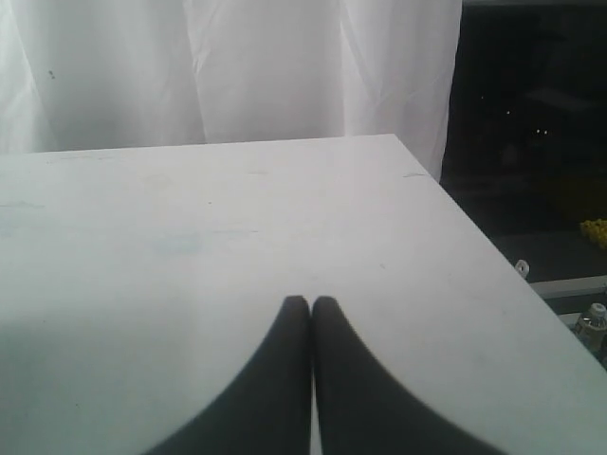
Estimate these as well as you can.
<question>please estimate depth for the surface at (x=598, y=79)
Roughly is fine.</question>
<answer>Depth: 1.55m.</answer>
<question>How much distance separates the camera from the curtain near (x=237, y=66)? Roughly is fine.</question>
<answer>Estimated at 0.75m.</answer>
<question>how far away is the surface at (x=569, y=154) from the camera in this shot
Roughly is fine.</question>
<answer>1.75m, roughly.</answer>
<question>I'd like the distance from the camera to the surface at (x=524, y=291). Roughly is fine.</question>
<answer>Roughly 0.42m.</answer>
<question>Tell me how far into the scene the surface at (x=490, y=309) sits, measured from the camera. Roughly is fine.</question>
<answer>Looks like 0.40m.</answer>
